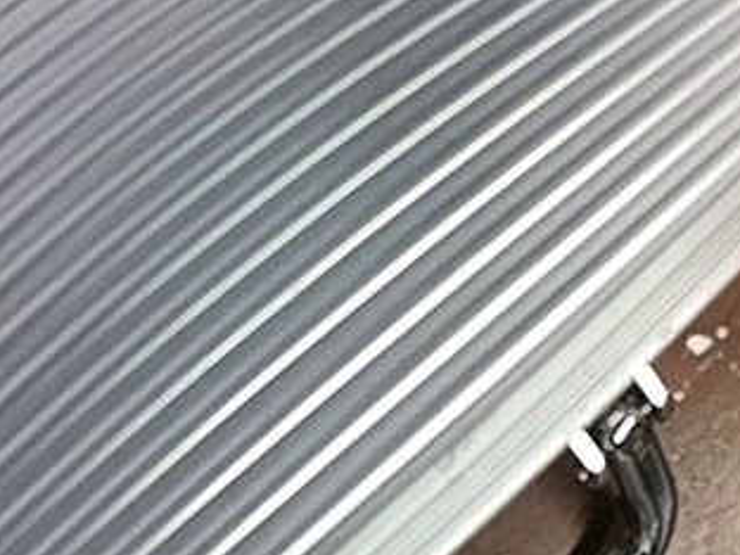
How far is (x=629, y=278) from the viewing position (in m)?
0.083

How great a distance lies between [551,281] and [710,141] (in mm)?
28

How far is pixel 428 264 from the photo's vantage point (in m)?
0.081

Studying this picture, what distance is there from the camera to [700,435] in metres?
0.144

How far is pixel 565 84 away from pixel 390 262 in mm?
30

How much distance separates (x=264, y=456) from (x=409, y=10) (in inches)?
2.02

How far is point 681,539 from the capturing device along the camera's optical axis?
0.454ft

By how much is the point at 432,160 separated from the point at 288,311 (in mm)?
22

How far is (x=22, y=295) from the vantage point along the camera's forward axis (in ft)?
0.249

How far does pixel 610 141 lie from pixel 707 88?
0.054 ft

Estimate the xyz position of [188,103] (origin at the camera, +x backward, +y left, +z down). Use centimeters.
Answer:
(-8.3, 1.9, -1.9)

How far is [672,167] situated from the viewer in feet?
0.286

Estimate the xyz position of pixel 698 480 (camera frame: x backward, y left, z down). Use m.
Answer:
(-0.142, -0.064, 0.038)

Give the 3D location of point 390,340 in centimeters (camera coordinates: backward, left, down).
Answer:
(-7.9, -0.2, 0.6)

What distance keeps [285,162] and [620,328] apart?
0.039m

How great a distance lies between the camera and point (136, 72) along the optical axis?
83 millimetres

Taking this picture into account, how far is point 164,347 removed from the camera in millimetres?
76

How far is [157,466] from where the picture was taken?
73 millimetres
